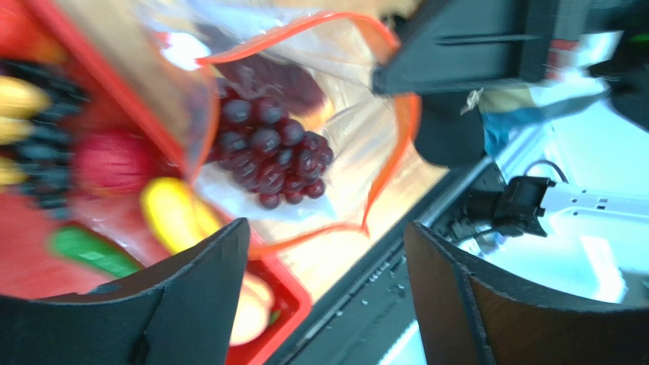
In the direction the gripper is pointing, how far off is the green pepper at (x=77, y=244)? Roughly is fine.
around 8 centimeters
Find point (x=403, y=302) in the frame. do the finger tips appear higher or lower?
higher
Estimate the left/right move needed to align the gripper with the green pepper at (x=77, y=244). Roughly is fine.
left by 24 centimeters
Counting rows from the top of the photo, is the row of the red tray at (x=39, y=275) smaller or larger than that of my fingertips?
larger
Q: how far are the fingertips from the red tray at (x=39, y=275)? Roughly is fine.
around 35 centimeters
